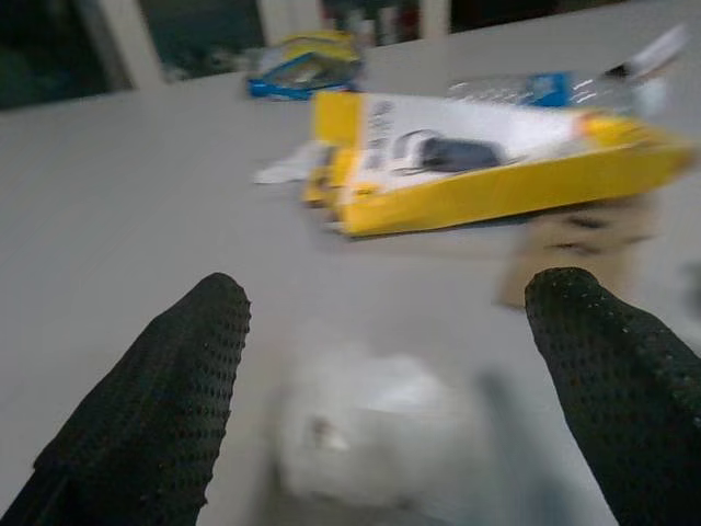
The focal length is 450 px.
> What depth would a depth sensor at the camera report for the crumpled white wad seen at (372, 439)? [centimeters]
15.4
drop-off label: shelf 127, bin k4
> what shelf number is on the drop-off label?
shelf 127
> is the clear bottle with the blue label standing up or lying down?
it's lying on its side.
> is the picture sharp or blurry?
pretty blurry, especially up close
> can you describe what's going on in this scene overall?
two dark, textured gripper fingers reach in over a pale tabletop with a blurry crumpled white thing between them. further back there's a yellow and white package, a clear bottle with a blue label, a brown piece that looks like cardboard and a blue and yellow packet. some dark glass panels with light frames run along the back.
> How far is the spot at pixel (483, 231) from me, looking through this camera? [centimeters]
25.4
